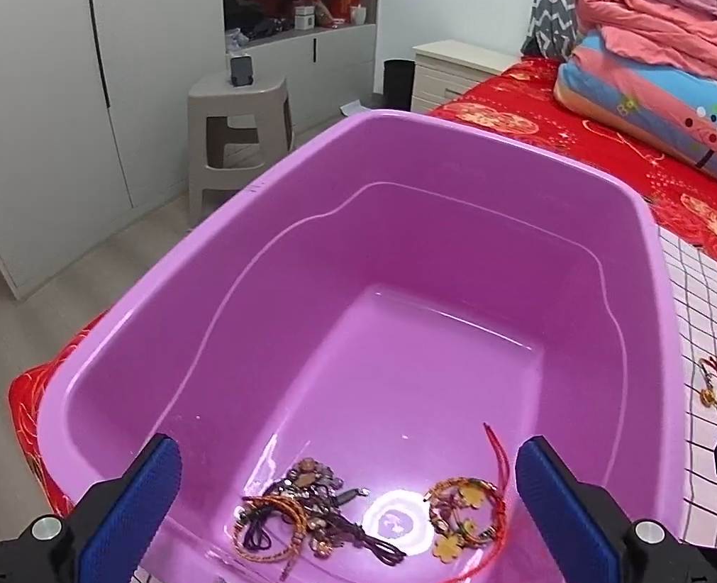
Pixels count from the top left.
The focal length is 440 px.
[request] In terms of distance from the camera, by what margin does pixel [106, 273] exceed pixel [468, 171], in inches?
[reply] 35.0
[request] what depth is pixel [243, 445] at
Answer in inches.
[reply] 11.8
[request] What is the distance between the camera and pixel [270, 33], in inches?
[reply] 66.4
[request] Next: depth of pixel [380, 6] minus depth of pixel [318, 208]. Answer in inches.
[reply] 65.5
[request] Compute the depth of pixel [682, 483] in camera coordinates. Answer in inches.
[reply] 4.9
